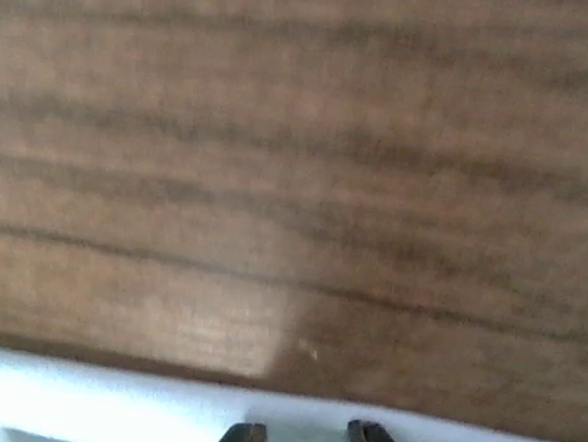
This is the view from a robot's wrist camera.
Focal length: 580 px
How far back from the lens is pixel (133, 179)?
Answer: 0.093 m
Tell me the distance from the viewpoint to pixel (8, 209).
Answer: 0.100 m
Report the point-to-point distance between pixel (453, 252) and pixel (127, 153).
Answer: 0.052 m
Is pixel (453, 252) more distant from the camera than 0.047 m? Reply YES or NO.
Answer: YES
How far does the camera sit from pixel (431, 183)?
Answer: 0.082 m
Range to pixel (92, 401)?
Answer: 0.102 m
